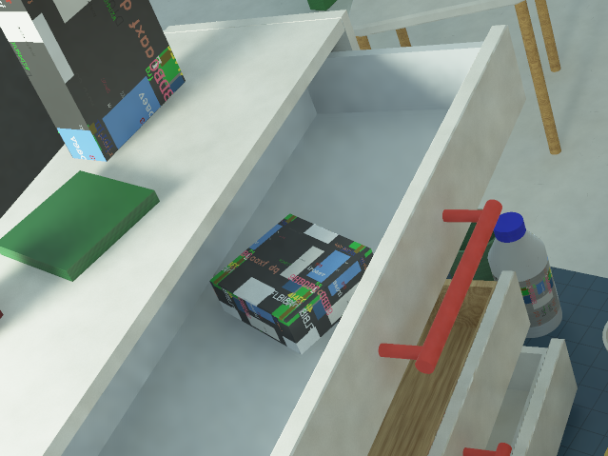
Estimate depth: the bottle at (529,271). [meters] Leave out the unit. 1.079
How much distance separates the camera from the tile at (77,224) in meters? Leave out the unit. 0.744
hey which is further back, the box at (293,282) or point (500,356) point (500,356)
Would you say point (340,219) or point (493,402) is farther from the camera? point (493,402)
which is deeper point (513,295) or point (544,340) point (544,340)
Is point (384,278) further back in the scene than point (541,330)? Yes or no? no
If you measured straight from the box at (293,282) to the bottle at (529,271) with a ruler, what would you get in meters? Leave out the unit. 0.425
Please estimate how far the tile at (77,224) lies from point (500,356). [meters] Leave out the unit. 0.390
